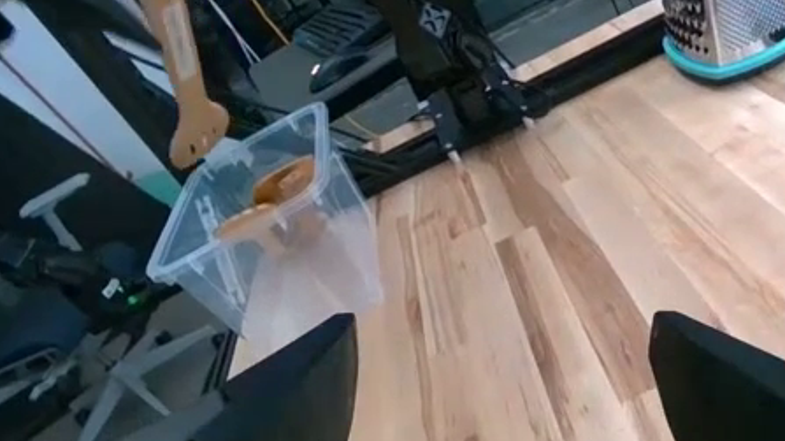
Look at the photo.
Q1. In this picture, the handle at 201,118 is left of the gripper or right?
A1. Left

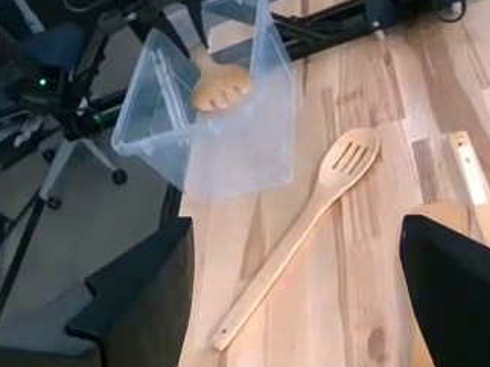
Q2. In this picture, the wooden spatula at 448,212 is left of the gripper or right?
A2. Right

